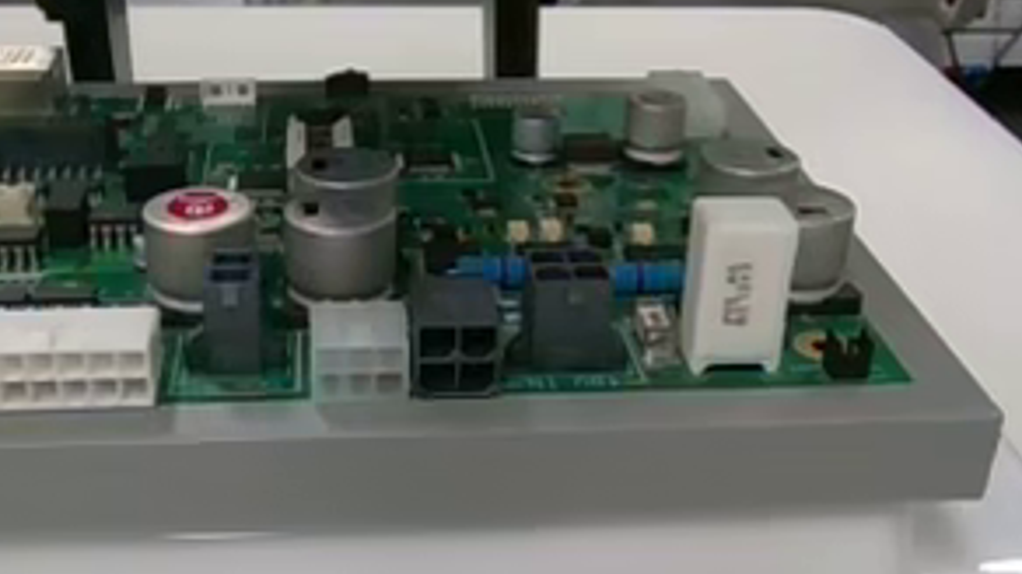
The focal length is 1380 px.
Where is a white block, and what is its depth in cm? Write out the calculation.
Pixel: (736, 281)
Opposite edges: (730, 366), (748, 199)
Size in pixels = √((748 - 730)² + (366 - 199)²) = 168 px
True size ≈ 2.5 cm
Distance from the camera = focal length · true size / size in pixels = 1380 · 2.5 / 168 = 20.5 cm
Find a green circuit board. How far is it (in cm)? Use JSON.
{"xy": [463, 190], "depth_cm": 26.6}
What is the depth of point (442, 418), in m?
0.194
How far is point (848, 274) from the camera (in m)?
0.237
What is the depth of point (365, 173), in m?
0.232
